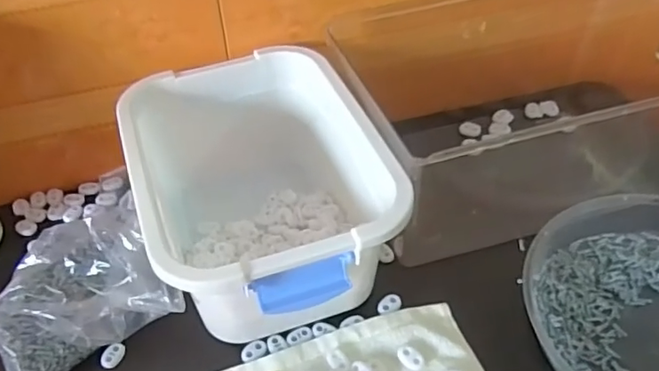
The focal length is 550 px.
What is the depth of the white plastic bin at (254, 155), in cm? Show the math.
Opposite edges: (239, 57), (306, 323)
True span ≈ 23.7 cm
Span in the image = √((306 − 239)² + (323 − 57)²) = 274 px
Depth = focal length × true span ÷ span in the image = 550 × 23.7 ÷ 274 = 47.6 cm
